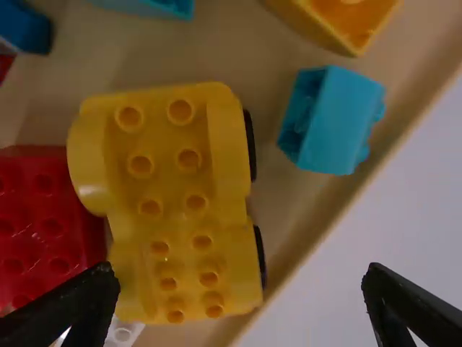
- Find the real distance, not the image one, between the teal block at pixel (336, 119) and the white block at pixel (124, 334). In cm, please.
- about 13.7cm
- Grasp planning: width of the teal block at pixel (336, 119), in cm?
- about 3.4cm
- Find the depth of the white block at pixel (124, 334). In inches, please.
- about 5.4in
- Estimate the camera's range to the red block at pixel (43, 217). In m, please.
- about 0.102m
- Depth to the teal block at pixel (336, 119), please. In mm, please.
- about 87mm
